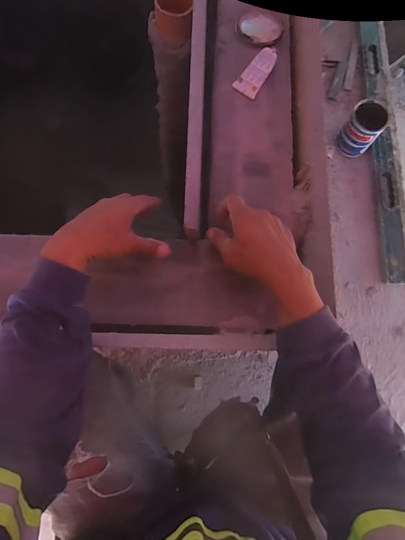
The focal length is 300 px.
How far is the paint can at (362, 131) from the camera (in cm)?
85.7
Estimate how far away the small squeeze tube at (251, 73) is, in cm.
53.2
